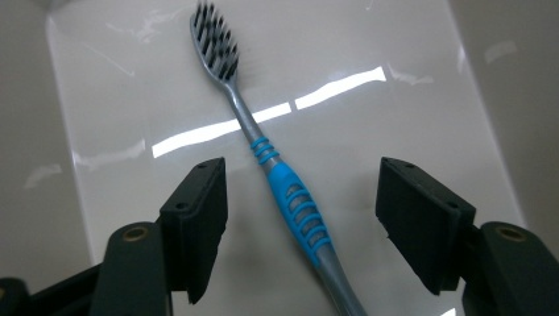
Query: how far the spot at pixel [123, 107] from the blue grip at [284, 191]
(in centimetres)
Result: 8.2
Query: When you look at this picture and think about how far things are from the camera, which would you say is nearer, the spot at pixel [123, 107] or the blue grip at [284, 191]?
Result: blue grip at [284, 191]
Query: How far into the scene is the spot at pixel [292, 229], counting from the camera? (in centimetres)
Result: 9.7
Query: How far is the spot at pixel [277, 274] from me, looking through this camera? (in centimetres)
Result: 11.6
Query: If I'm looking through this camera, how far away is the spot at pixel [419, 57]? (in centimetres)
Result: 12.2
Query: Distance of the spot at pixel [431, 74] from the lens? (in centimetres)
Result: 12.1
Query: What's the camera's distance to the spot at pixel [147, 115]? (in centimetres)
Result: 12.5
